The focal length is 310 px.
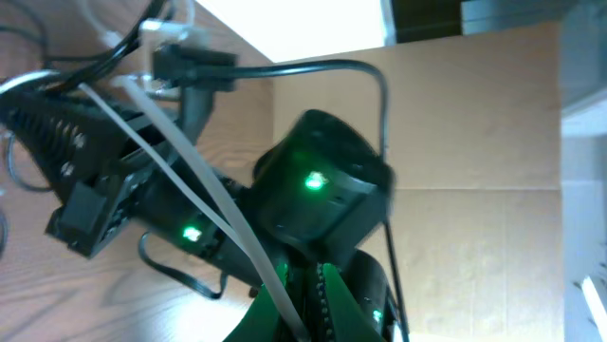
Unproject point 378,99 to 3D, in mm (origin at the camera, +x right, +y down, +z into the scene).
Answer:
(210, -207, 883)

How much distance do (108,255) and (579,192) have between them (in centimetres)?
357.7

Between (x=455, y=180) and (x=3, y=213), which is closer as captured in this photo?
(x=3, y=213)

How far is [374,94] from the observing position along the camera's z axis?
0.888m

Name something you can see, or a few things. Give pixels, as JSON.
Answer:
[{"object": "white cable", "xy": [170, 169]}]

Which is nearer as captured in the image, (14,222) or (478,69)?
(14,222)

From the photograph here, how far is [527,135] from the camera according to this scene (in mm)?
752

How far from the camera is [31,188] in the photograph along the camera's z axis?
1.220ft

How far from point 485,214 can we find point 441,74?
384 mm

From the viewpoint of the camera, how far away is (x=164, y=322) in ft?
1.863

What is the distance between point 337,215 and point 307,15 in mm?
686

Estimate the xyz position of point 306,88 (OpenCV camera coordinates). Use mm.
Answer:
(4, -258, 965)

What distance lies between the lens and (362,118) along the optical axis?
0.900 meters

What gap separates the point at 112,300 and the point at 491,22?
1.041 meters

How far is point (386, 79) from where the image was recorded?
2.875 feet

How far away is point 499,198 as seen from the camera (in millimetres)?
778

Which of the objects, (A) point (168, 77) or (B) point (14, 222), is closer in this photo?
(A) point (168, 77)

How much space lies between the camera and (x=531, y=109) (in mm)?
747
